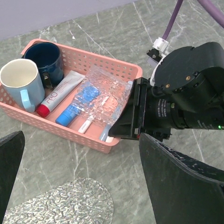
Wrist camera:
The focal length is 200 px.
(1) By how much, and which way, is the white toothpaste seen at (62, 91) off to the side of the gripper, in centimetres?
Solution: left by 6.4
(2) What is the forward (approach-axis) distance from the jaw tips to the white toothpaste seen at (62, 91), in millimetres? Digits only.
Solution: 282
